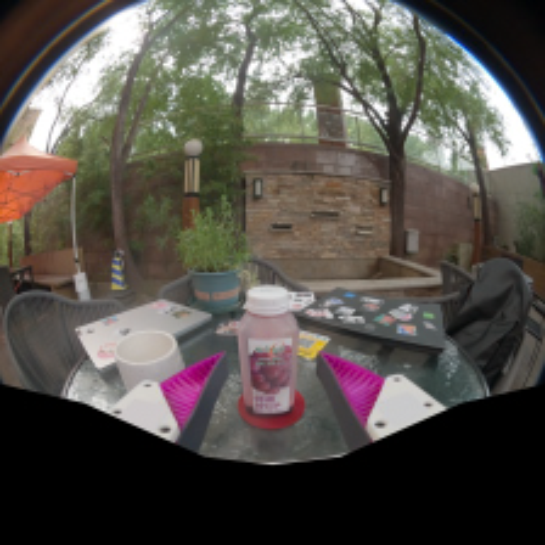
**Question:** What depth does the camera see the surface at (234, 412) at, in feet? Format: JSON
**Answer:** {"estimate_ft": 0.8}

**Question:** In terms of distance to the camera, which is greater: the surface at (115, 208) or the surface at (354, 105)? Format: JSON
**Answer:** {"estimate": "surface at (354, 105)"}

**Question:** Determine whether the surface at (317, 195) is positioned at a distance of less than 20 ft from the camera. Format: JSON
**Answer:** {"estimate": true}

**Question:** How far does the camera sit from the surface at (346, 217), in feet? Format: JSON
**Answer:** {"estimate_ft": 10.6}

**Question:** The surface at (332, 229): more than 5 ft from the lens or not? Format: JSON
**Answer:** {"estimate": true}

